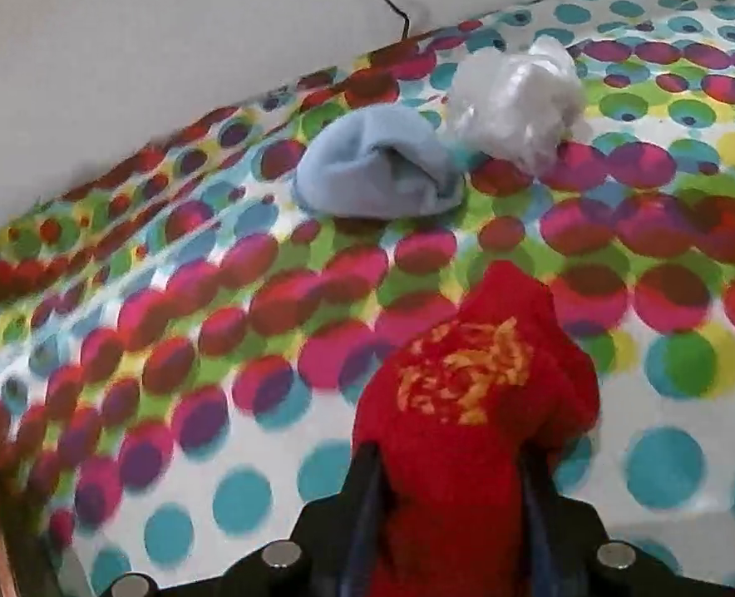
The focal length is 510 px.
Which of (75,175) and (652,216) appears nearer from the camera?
(652,216)

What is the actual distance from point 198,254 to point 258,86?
0.14 meters

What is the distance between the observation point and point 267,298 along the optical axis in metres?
0.21

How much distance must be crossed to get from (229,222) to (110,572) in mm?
170

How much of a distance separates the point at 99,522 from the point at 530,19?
352mm

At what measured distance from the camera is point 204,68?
0.965 ft

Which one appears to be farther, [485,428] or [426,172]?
[426,172]

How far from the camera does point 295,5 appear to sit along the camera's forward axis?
277 mm

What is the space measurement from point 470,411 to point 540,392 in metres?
0.02

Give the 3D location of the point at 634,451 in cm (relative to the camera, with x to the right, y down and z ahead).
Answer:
(7.5, 4.3, 12.5)

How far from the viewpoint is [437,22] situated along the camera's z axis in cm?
30.2

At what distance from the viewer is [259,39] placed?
0.29 m

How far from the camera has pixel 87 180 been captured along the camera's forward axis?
1.069 ft

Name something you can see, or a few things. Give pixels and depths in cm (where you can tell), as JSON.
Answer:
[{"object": "crumpled clear plastic bag", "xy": [519, 101]}, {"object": "red sock", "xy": [470, 461], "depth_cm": 9.3}, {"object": "dotted tablecloth", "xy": [706, 495], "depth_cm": 10.9}, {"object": "light blue sock", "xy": [372, 166], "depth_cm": 17.2}]

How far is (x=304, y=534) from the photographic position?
0.08 meters

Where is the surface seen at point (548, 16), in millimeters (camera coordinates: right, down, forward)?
(108, -182, 274)

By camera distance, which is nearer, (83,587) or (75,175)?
(83,587)

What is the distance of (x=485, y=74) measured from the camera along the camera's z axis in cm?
17.3
